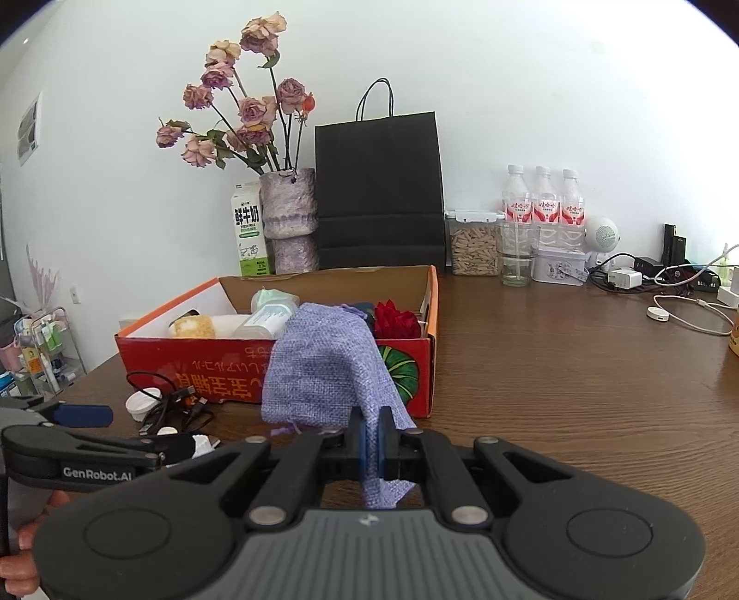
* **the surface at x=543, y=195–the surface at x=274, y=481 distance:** 75 cm.
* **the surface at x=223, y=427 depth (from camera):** 28 cm.
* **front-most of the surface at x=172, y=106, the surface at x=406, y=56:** The surface at x=406, y=56.
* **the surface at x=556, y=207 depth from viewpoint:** 62 cm.
